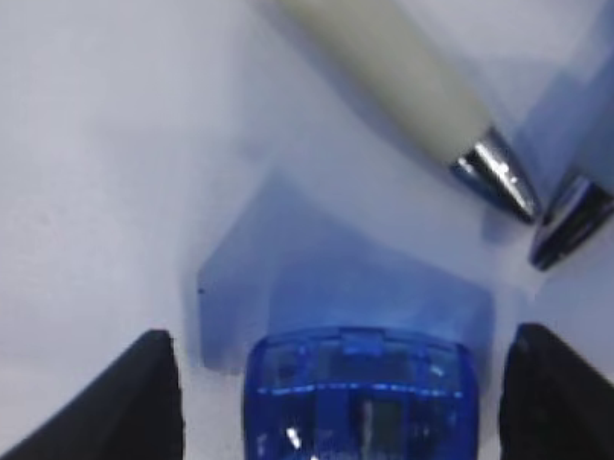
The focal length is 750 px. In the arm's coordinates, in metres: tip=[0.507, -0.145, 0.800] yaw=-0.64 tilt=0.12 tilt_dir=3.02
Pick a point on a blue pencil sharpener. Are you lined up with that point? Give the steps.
Blue pencil sharpener: at (361, 442)
Where the gripper would land: (335, 348)
Gap right in the picture ≈ 0.006 m
Gap up in the picture ≈ -0.008 m
Picture right, in the arm's axes = (cos(yaw), sin(yaw)) = (cos(-0.64), sin(-0.64)) = (0.802, -0.597)
Picture up, in the arm's axes = (-sin(yaw), cos(yaw)) = (0.597, 0.802)
Move = gap right × picture right + gap up × picture up = 0.006 × (0.802, -0.597) + (-0.008) × (0.597, 0.802) = (0.000, -0.010) m
New position = tip + move = (0.507, -0.145) + (0.000, -0.010) = (0.507, -0.155) m
Length of the move = √(0.000² + (-0.010)²) = 0.010 m
Lined up (within 0.02 m)? 0.010 < 0.02, so yes
